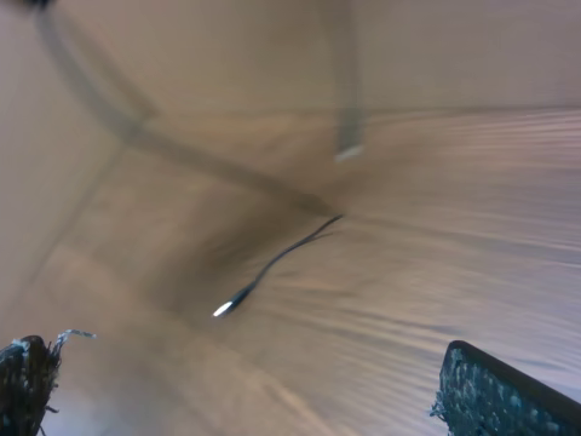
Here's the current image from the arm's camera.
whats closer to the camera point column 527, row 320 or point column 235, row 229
point column 527, row 320
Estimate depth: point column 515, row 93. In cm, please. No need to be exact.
44 centimetres
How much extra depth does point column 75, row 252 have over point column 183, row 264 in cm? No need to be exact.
19 centimetres
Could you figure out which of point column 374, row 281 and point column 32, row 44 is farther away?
point column 32, row 44
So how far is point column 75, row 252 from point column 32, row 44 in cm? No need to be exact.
45 centimetres
